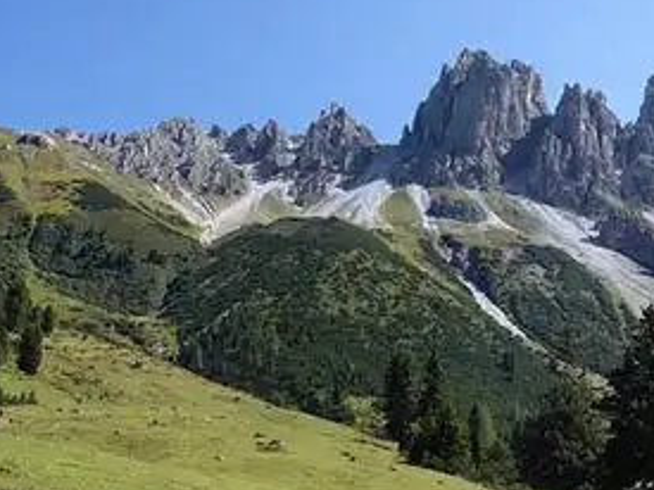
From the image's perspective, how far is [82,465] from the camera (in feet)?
199

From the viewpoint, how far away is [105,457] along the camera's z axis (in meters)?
67.9

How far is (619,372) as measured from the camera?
73.2 meters

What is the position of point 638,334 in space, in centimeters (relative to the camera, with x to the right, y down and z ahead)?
(2072, 593, 7480)

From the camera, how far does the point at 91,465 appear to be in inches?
2431

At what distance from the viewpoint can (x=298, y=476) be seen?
250ft

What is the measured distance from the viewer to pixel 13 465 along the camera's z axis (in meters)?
55.2

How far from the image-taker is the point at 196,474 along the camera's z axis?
67.7 meters

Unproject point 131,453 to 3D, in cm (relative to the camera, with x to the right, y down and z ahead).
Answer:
(-1316, 1413, 7785)

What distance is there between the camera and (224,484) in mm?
64515

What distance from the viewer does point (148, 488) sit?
5565 centimetres
